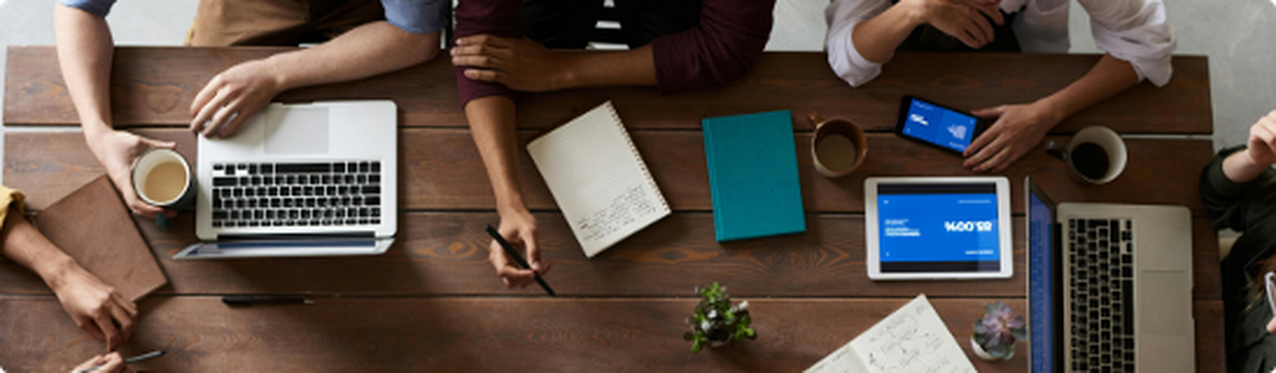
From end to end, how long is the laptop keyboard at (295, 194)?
Approx. 0.26 meters.
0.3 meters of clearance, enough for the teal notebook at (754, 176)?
Yes.
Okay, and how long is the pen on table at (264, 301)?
Approx. 0.14 meters.
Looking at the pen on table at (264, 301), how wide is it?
Approx. 0.01 meters.
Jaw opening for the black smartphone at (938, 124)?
Approx. 0.07 meters.
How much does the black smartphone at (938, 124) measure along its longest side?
Approx. 0.14 meters.
